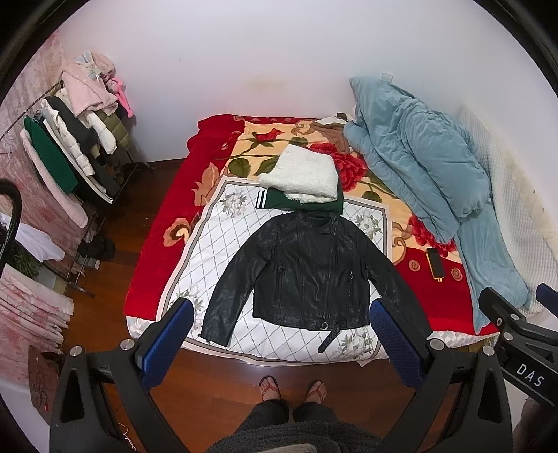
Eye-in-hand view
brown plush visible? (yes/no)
no
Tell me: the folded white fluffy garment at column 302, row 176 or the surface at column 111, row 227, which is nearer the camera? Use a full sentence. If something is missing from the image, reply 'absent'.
Of the folded white fluffy garment at column 302, row 176 and the surface at column 111, row 227, the camera is closer to the folded white fluffy garment at column 302, row 176.
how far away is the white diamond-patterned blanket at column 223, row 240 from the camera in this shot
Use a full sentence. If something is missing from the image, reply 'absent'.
The distance from the camera to the white diamond-patterned blanket at column 223, row 240 comes out to 0.814 m.
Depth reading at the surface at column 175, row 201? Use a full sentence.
The camera sees the surface at column 175, row 201 at a depth of 0.921 m.
